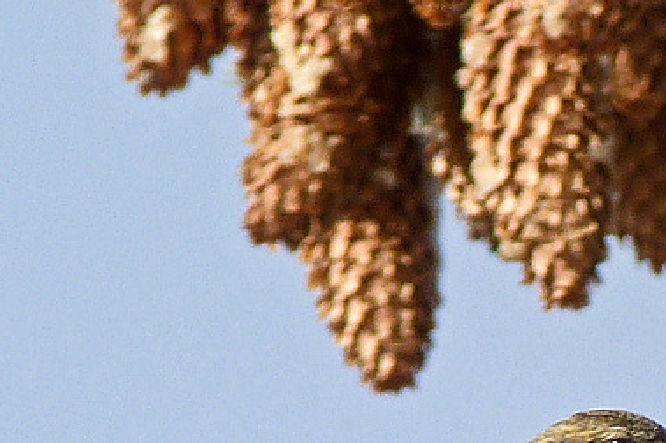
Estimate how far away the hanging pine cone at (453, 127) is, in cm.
730.7
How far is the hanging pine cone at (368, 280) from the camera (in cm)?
763.9
